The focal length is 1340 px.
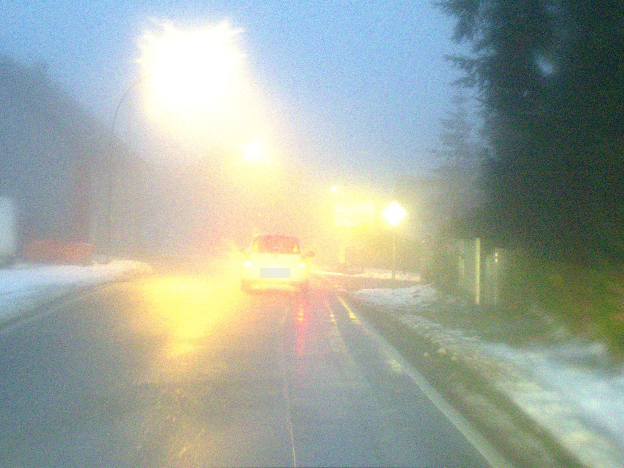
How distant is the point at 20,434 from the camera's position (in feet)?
29.8

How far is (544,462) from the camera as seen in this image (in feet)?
27.8

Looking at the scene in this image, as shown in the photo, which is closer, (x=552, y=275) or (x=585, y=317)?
(x=585, y=317)

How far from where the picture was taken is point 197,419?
390 inches

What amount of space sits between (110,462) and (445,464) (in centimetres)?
207

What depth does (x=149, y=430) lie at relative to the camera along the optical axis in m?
9.39

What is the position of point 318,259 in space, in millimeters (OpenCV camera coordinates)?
(158, 593, 30631)

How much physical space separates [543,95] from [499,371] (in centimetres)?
961

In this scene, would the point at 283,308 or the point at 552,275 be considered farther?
the point at 283,308

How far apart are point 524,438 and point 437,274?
22708 mm

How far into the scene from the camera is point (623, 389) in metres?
11.0

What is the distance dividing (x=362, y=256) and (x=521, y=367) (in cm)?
1884

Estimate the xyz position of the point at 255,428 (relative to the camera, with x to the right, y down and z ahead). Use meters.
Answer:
(-0.40, 1.39, 9.60)

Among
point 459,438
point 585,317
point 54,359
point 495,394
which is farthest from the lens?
point 585,317

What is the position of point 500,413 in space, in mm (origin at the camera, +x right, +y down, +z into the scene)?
(1465, 1386, 10402)

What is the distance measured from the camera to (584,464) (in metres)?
8.12

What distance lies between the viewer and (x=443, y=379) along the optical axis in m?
12.6

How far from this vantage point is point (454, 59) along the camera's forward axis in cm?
2071

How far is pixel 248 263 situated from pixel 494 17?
12311mm

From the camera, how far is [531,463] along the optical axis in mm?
8438

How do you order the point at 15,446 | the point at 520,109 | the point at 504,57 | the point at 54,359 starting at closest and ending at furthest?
the point at 15,446
the point at 54,359
the point at 520,109
the point at 504,57

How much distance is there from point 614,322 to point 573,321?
9.21 ft
